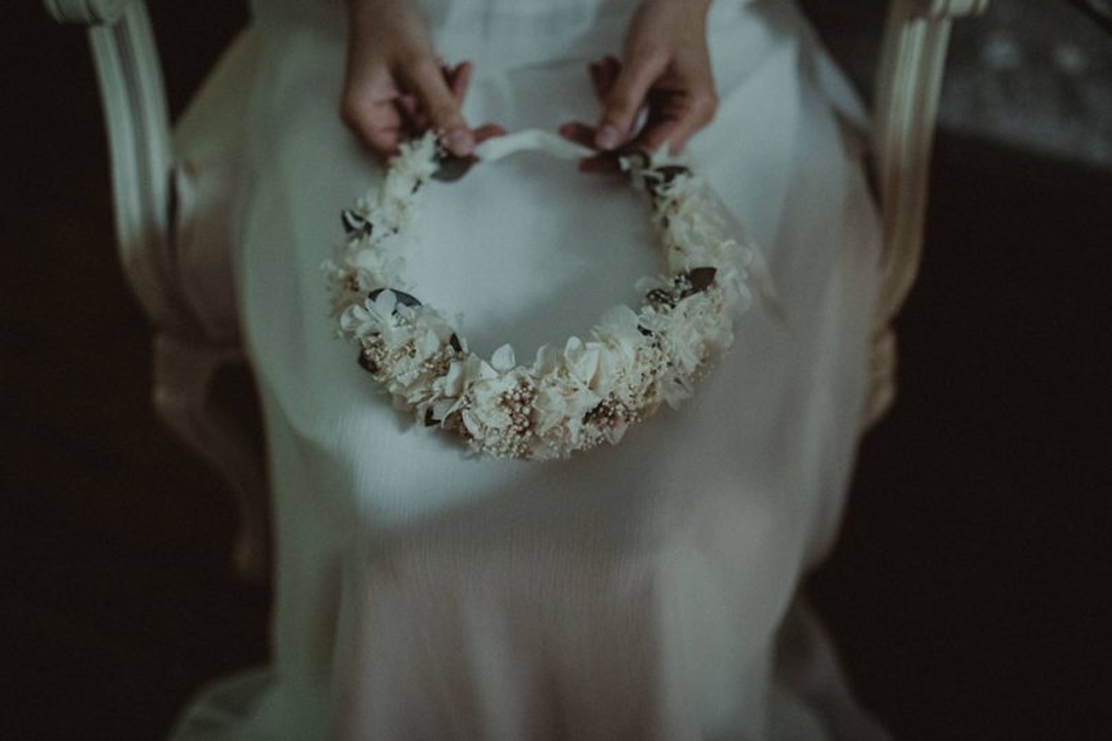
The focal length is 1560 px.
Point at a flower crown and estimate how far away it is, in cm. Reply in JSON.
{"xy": [556, 375], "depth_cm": 81.0}
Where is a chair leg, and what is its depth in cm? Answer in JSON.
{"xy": [217, 438], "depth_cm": 115.3}
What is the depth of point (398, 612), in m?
0.851
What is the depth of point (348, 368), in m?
0.881
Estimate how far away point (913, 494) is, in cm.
128.0
